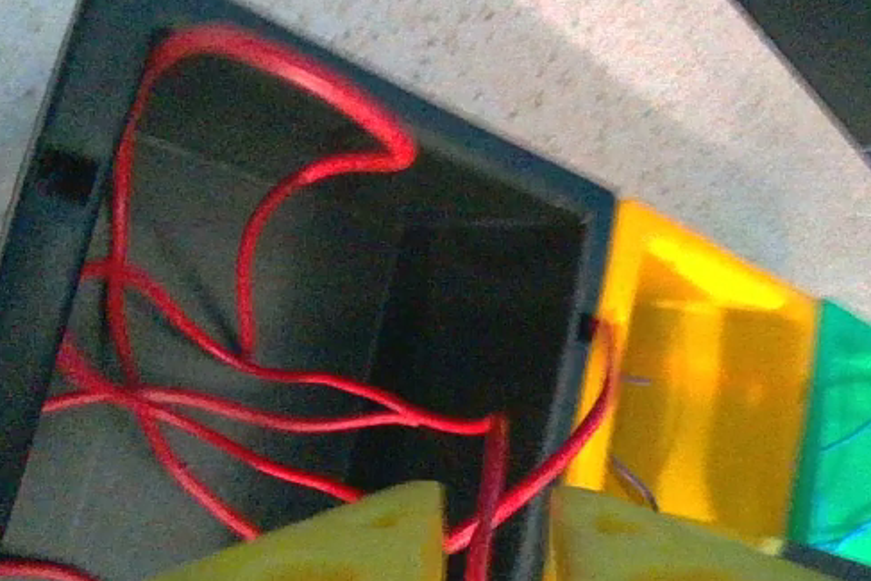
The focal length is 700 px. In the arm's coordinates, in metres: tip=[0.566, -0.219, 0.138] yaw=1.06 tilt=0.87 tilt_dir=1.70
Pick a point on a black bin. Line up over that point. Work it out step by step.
Black bin: pixel (360, 81)
Spot straight below the gripper: (189, 399)
Gap right in the image: about 0.006 m
Gap up in the image: about 0.069 m
Image right, in the arm's axes = (cos(yaw), sin(yaw)) = (cos(1.06), sin(1.06)) = (0.489, 0.872)
Image up, in the arm's axes = (-sin(yaw), cos(yaw)) = (-0.872, 0.489)
Move = gap right * image right + gap up * image up = 0.006 * (0.489, 0.872) + 0.069 * (-0.872, 0.489) = (-0.057, 0.039) m
Goal = tip + move = (0.566, -0.219) + (-0.057, 0.039) = (0.509, -0.180) m
Distance to move = sqrt((-0.057)^2 + 0.039^2) = 0.069 m
Lined up to begin with (within 0.02 m)? 0.069 >= 0.02, so no
